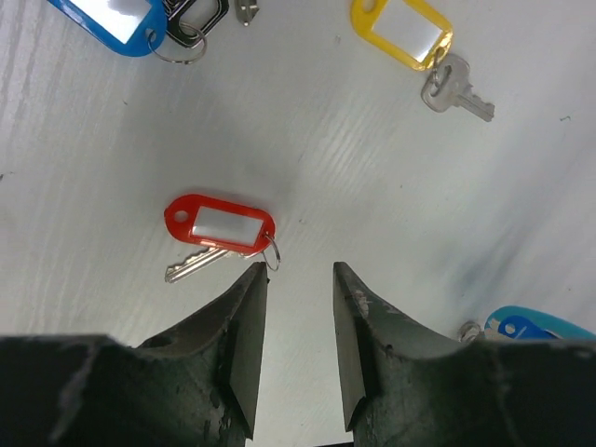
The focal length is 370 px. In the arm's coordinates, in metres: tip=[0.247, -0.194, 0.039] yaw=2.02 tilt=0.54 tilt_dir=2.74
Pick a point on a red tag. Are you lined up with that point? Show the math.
Red tag: at (197, 219)
Spot straight below the gripper: (272, 234)
Gap right in the image ≈ -0.033 m
Gap up in the image ≈ 0.017 m
Image right, in the arm's axes = (cos(yaw), sin(yaw)) = (cos(2.02), sin(2.02)) = (-0.434, 0.901)
Image up, in the arm's axes = (-sin(yaw), cos(yaw)) = (-0.901, -0.434)
Move = gap right * image right + gap up * image up = -0.033 * (-0.434, 0.901) + 0.017 * (-0.901, -0.434) = (-0.001, -0.037) m
Target = tip + move = (0.247, -0.194) + (-0.001, -0.037) = (0.246, -0.231) m
Length of the move = sqrt((-0.001)^2 + (-0.037)^2) = 0.037 m
Lined up (within 0.02 m)? 0.037 >= 0.02, so no
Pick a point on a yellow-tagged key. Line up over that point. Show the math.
Yellow-tagged key: at (406, 28)
Spot straight below the gripper: (272, 234)
Gap right in the image ≈ 0.060 m
Gap up in the image ≈ 0.086 m
Image right, in the arm's axes = (cos(yaw), sin(yaw)) = (cos(2.02), sin(2.02)) = (-0.434, 0.901)
Image up, in the arm's axes = (-sin(yaw), cos(yaw)) = (-0.901, -0.434)
Move = gap right * image right + gap up * image up = 0.060 * (-0.434, 0.901) + 0.086 * (-0.901, -0.434) = (-0.104, 0.017) m
Target = tip + move = (0.247, -0.194) + (-0.104, 0.017) = (0.143, -0.177) m
Length of the move = sqrt((-0.104)^2 + 0.017^2) = 0.105 m
Lined up before moving (within 0.02 m)? 0.105 >= 0.02, so no
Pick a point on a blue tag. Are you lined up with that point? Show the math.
Blue tag: at (121, 23)
Spot straight below the gripper: (272, 234)
Gap right in the image ≈ -0.046 m
Gap up in the image ≈ 0.090 m
Image right, in the arm's axes = (cos(yaw), sin(yaw)) = (cos(2.02), sin(2.02)) = (-0.434, 0.901)
Image up, in the arm's axes = (-sin(yaw), cos(yaw)) = (-0.901, -0.434)
Move = gap right * image right + gap up * image up = -0.046 * (-0.434, 0.901) + 0.090 * (-0.901, -0.434) = (-0.061, -0.081) m
Target = tip + move = (0.247, -0.194) + (-0.061, -0.081) = (0.186, -0.275) m
Length of the move = sqrt((-0.061)^2 + (-0.081)^2) = 0.101 m
Lined up (within 0.02 m)? 0.101 >= 0.02, so no
